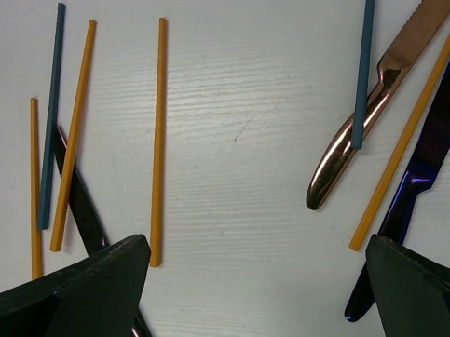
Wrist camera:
After applying np.flipud to the image, which would appear higher, the dark blue knife at (x=449, y=101) or the copper knife at (x=435, y=7)?
A. the dark blue knife
B. the copper knife
-> A. the dark blue knife
If you read the image row by row starting at the bottom edge, which of the copper knife at (x=435, y=7) or the dark blue knife at (x=449, y=101) comes up first?
A. the copper knife
B. the dark blue knife
-> B. the dark blue knife
